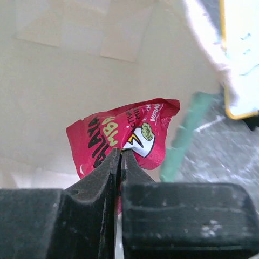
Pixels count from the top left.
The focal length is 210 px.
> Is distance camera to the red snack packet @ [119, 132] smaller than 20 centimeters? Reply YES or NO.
YES
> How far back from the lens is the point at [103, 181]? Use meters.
0.088 meters
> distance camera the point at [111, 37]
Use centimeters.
38.5 centimeters
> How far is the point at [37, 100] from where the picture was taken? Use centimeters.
28.7 centimeters
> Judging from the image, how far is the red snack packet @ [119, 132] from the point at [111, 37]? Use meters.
0.291 meters
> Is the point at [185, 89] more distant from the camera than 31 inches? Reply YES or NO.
NO
